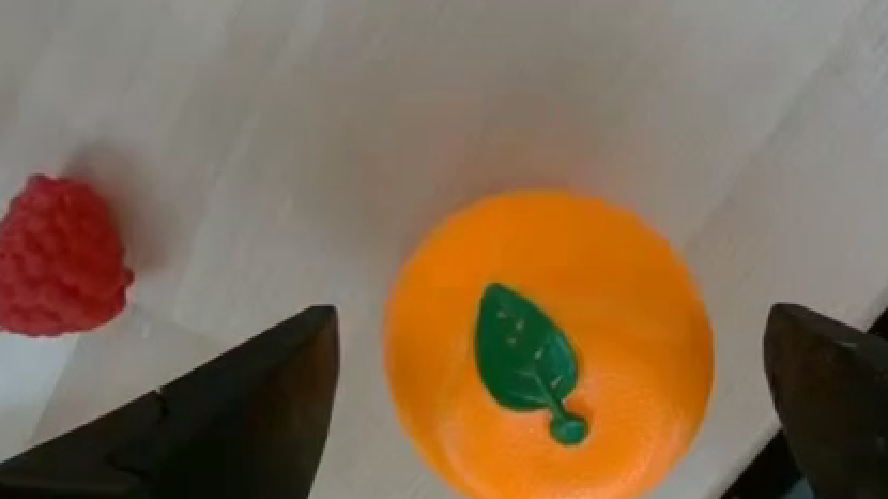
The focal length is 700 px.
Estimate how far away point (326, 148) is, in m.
0.116
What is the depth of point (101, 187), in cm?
11.5
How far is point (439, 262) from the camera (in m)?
0.094
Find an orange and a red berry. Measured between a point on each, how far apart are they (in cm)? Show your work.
Orange: pixel (550, 358), depth ~ 8.4 cm
Red berry: pixel (54, 255), depth ~ 11.2 cm
Offset in the image plane ~ 7.8 cm
Depth offset = 11.2 - 8.4 = 2.8 cm
Straight-line distance = sqrt(offset in the image plane**2 + depth offset**2) = sqrt(7.8**2 + 2.8**2) = 8.3 cm
